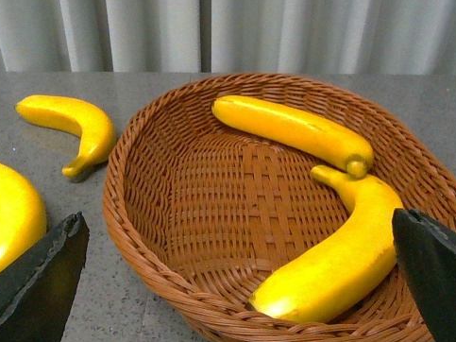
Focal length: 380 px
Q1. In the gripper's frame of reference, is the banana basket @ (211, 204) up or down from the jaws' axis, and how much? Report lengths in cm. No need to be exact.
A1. 15 centimetres down

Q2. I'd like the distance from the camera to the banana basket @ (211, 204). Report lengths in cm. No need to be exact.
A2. 33 centimetres

